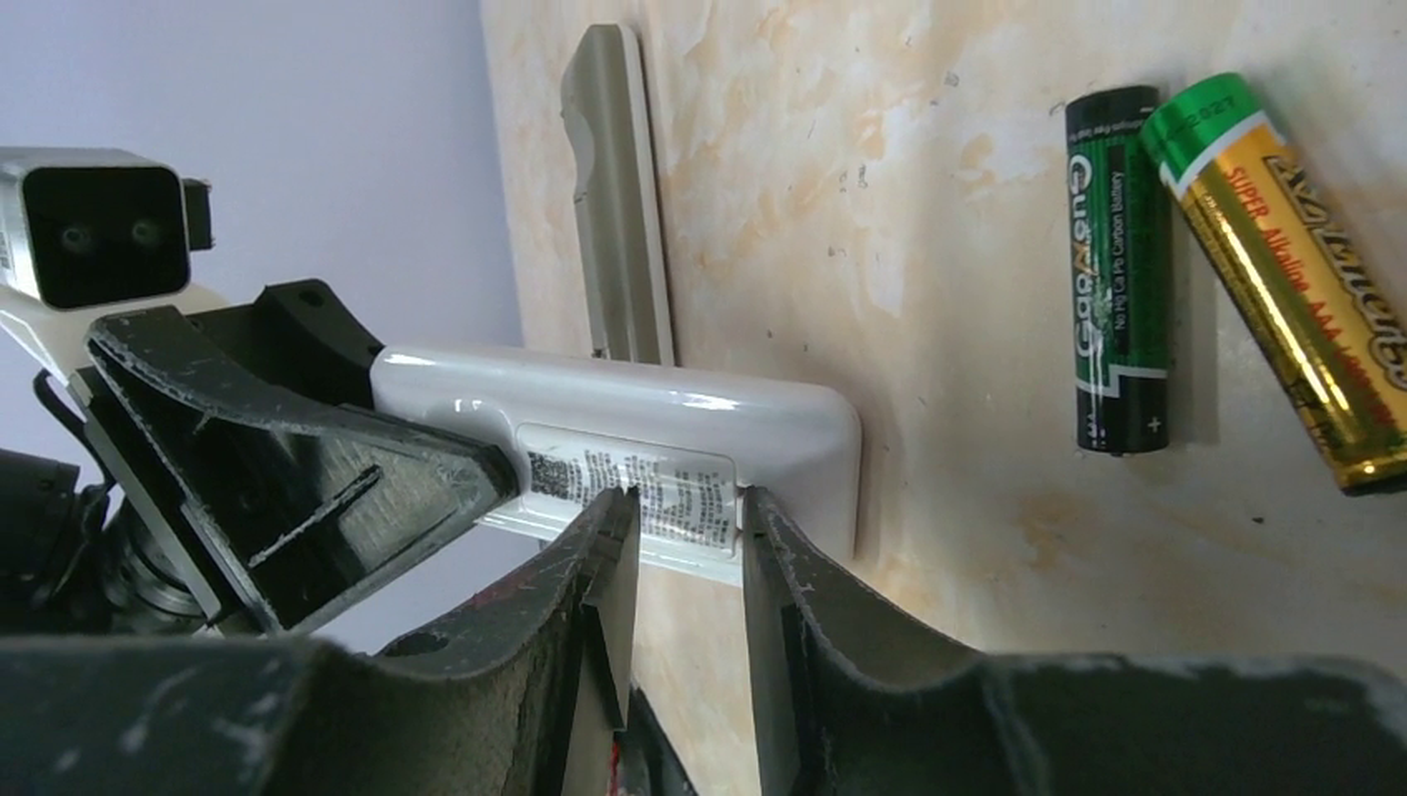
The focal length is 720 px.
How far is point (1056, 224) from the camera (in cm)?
9.9
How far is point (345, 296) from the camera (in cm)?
63.4
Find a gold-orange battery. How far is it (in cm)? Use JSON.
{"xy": [1321, 319], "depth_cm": 6.4}
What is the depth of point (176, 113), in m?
0.566
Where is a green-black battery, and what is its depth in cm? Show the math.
Pixel: (1120, 281)
Opposite edges: (1114, 90), (1128, 453)
Apparent size = sqrt((1128 - 1114)**2 + (453 - 90)**2) = 363 px
Real size ~ 4.2 cm
Distance = focal length * real size / apparent size = 720 * 4.2 / 363 = 8.3 cm
